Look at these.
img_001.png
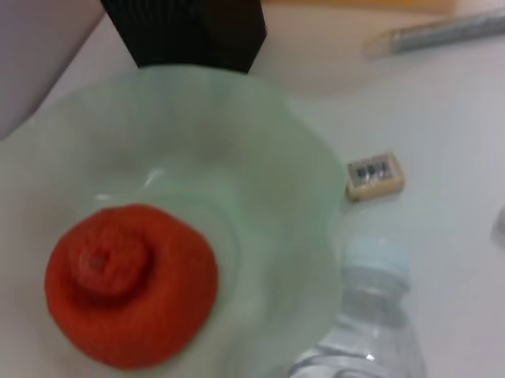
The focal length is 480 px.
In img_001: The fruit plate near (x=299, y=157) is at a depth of 26 centimetres.
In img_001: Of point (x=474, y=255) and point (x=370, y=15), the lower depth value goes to point (x=474, y=255).
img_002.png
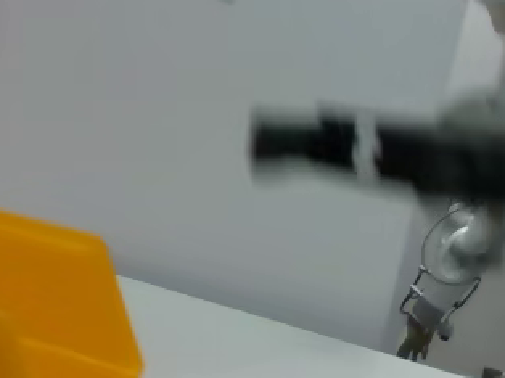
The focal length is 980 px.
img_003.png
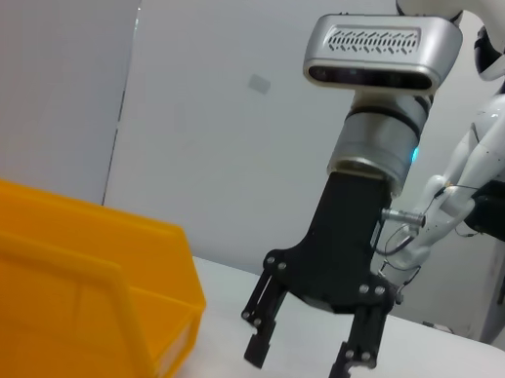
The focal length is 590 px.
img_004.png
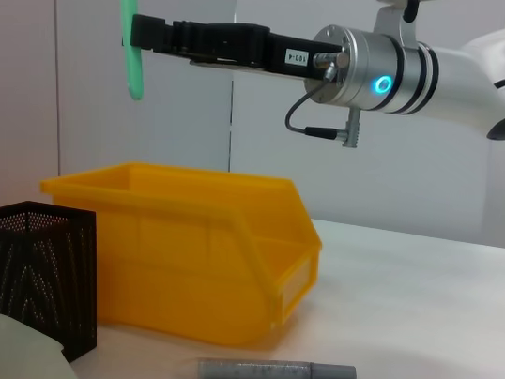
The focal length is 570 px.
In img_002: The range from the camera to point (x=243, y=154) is 85 centimetres.
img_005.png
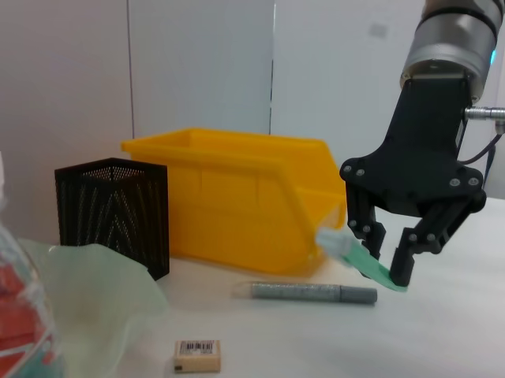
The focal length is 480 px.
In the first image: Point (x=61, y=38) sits 39 centimetres from the camera.
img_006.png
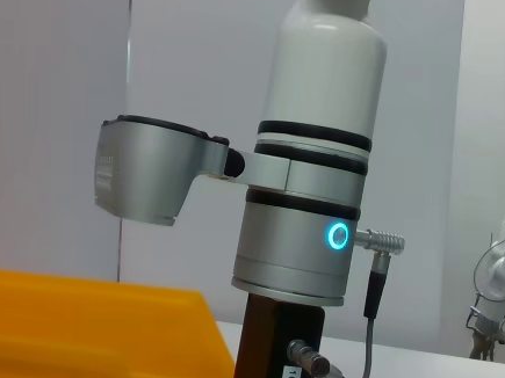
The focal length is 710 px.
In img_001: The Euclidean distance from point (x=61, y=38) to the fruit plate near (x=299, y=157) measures 24 centimetres.
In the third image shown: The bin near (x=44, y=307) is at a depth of 38 centimetres.
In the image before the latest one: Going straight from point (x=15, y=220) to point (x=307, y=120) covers 59 centimetres.
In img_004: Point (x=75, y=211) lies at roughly 44 centimetres from the camera.
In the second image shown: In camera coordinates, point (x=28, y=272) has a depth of 49 centimetres.
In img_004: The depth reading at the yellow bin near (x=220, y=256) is 44 centimetres.
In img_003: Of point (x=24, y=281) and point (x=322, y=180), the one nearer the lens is point (x=24, y=281).
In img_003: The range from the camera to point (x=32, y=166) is 69 centimetres.
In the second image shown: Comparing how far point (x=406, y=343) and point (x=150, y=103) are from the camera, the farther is point (x=406, y=343).
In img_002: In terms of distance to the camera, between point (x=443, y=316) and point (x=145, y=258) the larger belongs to point (x=443, y=316).
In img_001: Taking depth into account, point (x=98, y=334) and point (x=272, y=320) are 8 centimetres apart.
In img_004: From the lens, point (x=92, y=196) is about 47 centimetres away.
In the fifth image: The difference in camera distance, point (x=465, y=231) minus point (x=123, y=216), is 21 centimetres.
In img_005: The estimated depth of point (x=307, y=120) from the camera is 93 centimetres.
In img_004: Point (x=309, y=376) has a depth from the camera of 41 centimetres.
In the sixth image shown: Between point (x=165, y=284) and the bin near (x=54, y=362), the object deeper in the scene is point (x=165, y=284).
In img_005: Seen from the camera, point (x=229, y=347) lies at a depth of 36 centimetres.
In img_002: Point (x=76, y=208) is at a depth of 87 centimetres.
